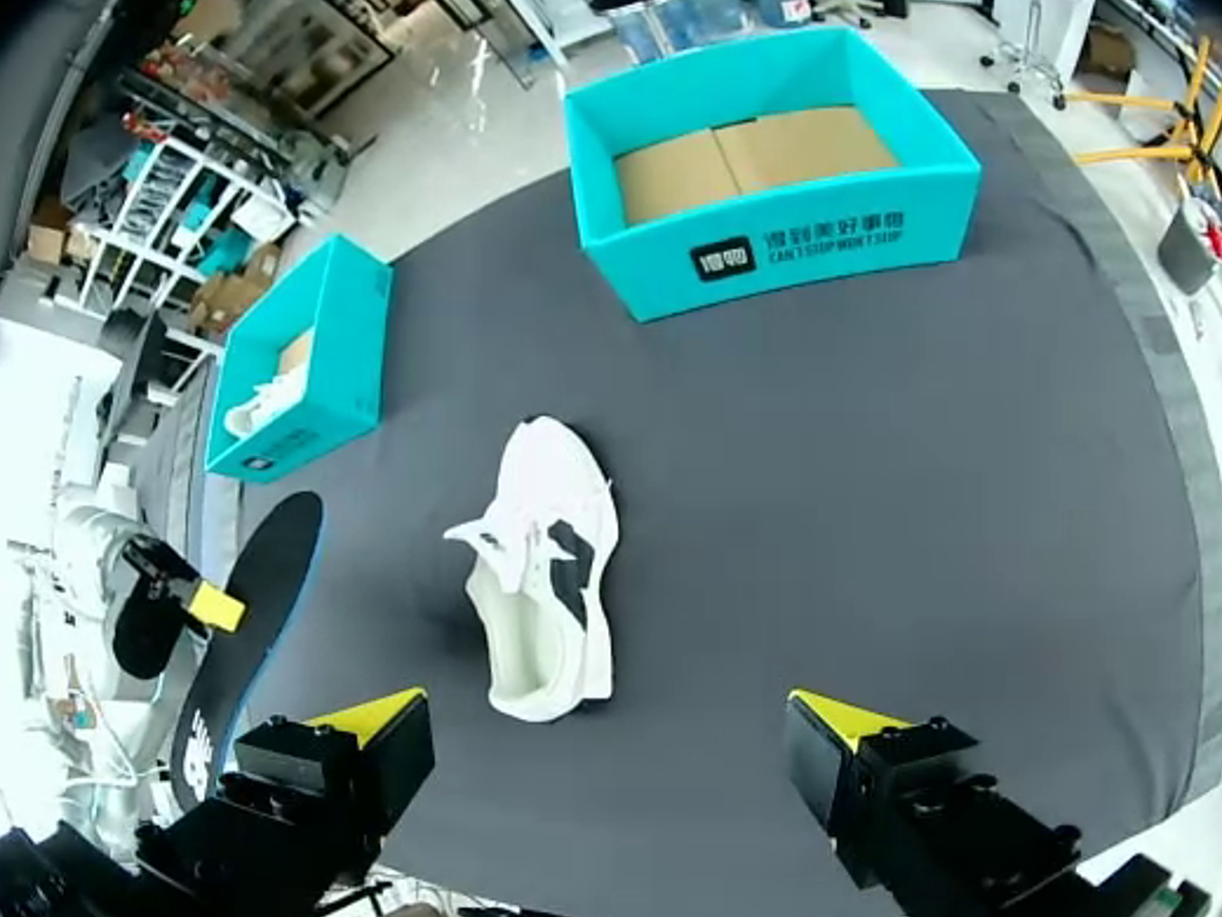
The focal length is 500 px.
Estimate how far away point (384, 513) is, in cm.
61.8
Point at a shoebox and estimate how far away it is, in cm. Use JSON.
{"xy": [753, 165], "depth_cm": 47.2}
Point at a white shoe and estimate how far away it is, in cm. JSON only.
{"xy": [544, 539], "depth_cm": 42.0}
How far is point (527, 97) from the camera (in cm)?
185.7
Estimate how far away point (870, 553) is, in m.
0.388
